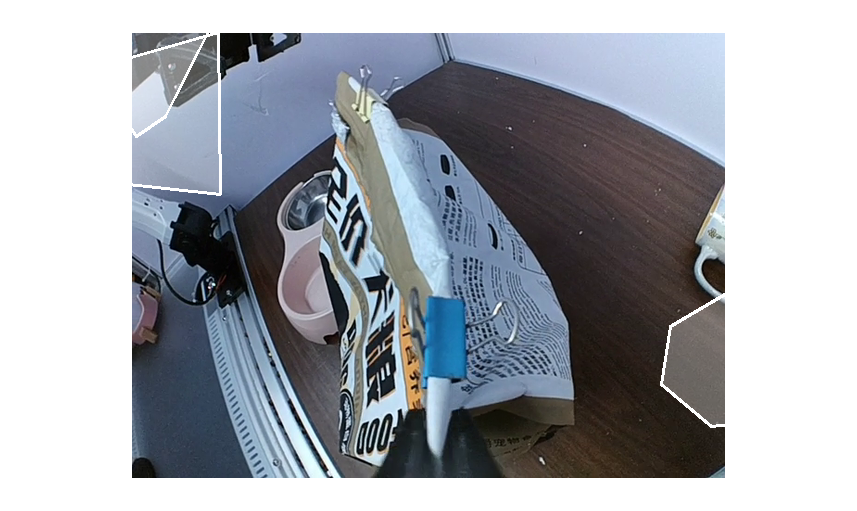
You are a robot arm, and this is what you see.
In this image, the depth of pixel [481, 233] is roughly 184 mm.
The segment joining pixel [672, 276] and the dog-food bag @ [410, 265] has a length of 353 mm.
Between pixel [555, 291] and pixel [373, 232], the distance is 255 mm.
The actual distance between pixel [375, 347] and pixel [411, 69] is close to 829 mm.
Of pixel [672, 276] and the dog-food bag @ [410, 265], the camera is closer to the dog-food bag @ [410, 265].
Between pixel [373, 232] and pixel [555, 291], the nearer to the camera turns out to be pixel [373, 232].
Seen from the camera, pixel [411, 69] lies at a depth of 771 mm.
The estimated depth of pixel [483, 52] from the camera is 685 mm.
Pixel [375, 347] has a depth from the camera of 158 mm.
